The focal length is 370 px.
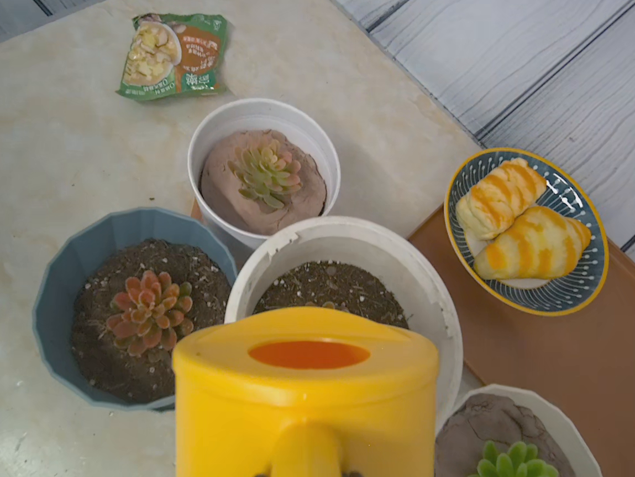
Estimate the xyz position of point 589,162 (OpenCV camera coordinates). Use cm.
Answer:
(32.1, -8.1, 45.7)

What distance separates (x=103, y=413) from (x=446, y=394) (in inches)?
11.83

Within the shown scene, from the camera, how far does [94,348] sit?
0.264m

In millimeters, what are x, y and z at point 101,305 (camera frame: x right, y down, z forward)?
(-165, 49, 275)

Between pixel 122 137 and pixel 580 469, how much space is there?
21.08 inches

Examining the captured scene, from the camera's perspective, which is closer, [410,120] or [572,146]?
[572,146]

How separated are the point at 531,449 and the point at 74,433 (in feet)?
1.242

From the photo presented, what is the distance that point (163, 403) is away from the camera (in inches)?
9.29

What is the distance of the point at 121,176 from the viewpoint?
425 millimetres

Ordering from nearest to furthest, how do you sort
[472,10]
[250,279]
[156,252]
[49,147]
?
[250,279] < [156,252] < [49,147] < [472,10]

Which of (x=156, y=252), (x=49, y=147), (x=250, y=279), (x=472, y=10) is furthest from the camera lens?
(x=472, y=10)

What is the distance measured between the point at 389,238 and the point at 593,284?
29.3cm

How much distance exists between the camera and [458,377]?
9.92 inches

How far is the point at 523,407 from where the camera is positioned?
0.283 m

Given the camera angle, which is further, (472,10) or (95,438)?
(472,10)

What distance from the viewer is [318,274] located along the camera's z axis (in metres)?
0.309

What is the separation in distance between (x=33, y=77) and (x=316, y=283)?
0.437 meters

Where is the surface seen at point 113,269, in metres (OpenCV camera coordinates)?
(-0.162, 0.024, 0.288)

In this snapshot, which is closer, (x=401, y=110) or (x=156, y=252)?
(x=156, y=252)

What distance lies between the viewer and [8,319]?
343mm

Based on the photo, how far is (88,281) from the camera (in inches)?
10.98

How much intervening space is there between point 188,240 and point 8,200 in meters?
0.240

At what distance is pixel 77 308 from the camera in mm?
270
